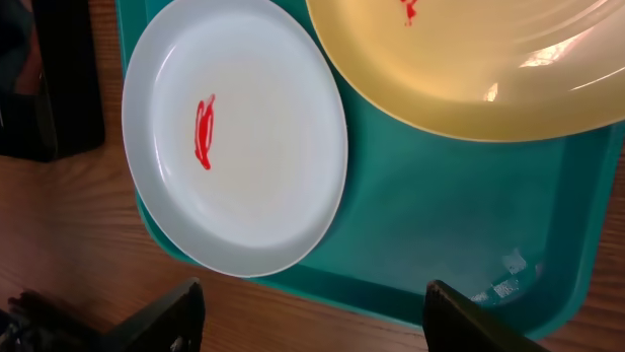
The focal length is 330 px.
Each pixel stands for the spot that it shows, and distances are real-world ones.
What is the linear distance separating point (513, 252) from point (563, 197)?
0.119 feet

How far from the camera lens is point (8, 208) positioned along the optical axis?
16.66 inches

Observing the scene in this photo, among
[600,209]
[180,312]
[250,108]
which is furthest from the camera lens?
[250,108]

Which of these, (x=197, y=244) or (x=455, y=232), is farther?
(x=197, y=244)

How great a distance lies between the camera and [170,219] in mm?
258

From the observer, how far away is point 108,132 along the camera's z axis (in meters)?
0.303

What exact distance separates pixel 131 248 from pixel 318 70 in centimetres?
26.1

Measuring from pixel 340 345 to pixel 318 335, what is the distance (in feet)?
0.058

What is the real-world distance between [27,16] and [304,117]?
0.313m

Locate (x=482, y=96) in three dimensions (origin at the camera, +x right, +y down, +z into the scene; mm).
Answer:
(81, -38, 156)

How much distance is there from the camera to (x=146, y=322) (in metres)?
0.066

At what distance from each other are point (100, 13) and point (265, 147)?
198 millimetres

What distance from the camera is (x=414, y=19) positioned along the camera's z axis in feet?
0.539

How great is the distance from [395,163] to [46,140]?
0.365m

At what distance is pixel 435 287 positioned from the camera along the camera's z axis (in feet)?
0.284

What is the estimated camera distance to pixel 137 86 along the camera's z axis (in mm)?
246

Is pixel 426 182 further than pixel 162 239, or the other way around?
pixel 162 239

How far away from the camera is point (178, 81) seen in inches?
9.61

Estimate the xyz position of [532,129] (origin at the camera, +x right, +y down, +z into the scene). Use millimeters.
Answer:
(95, -20, 141)

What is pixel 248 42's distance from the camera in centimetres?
21.0

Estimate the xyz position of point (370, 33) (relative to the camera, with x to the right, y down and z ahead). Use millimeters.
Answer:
(31, -75, 174)

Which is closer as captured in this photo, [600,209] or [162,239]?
[600,209]

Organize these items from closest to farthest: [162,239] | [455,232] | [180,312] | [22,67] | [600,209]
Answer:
1. [180,312]
2. [600,209]
3. [455,232]
4. [162,239]
5. [22,67]
